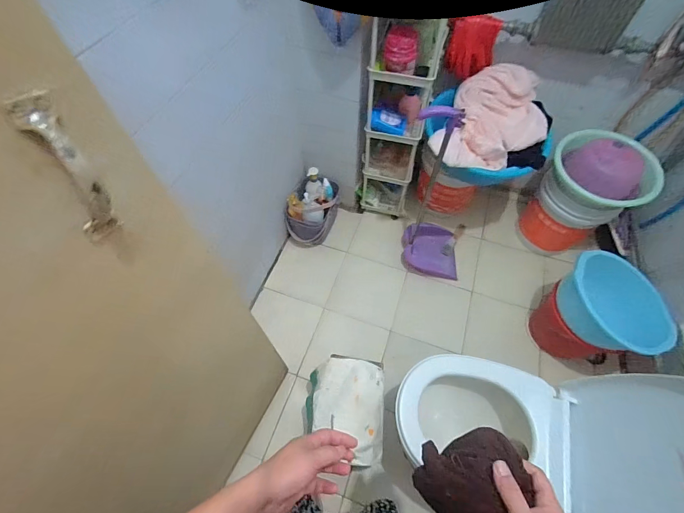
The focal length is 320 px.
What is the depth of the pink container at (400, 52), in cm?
96.8
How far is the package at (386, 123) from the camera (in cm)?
117.9
